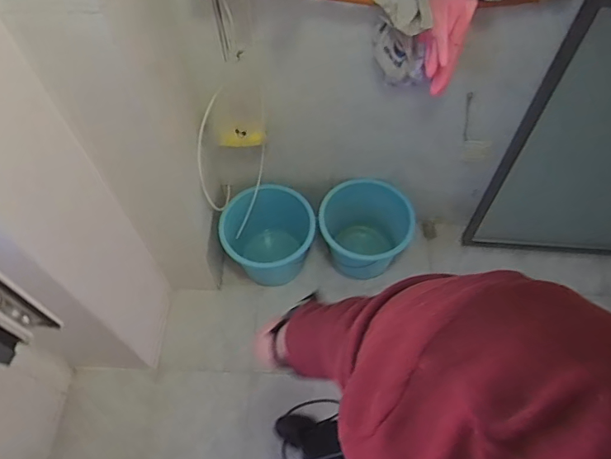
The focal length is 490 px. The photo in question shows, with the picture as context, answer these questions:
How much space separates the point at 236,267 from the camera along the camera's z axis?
65.87 inches

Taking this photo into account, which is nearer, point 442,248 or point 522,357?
point 522,357

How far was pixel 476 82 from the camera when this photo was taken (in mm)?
1367

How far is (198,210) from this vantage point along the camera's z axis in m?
1.504

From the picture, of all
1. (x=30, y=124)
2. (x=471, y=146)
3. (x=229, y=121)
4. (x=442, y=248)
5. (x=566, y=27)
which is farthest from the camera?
(x=442, y=248)

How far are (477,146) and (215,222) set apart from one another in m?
0.846

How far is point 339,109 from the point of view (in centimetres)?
147.1

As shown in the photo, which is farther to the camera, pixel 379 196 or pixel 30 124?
pixel 379 196

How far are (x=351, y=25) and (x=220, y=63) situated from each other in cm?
32.9

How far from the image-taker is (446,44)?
3.588ft

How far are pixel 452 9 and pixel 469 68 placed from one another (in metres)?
0.292

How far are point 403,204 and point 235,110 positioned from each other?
642 mm

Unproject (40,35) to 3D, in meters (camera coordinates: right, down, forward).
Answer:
(-0.450, -0.329, 0.840)

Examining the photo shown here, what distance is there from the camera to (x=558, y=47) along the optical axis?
1135mm

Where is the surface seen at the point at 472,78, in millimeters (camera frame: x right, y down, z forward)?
(457, -414, 1353)

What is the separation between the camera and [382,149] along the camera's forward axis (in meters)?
1.557

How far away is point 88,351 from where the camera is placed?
59.79 inches

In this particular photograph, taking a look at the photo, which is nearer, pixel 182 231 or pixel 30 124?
pixel 30 124

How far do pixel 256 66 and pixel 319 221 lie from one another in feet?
1.702

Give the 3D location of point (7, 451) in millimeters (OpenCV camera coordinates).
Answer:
(-772, 576, 1280)

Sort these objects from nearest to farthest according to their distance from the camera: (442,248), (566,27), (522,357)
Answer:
(522,357), (566,27), (442,248)

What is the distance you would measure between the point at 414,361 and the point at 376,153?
4.532 feet

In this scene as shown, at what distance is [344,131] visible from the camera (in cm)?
153.7
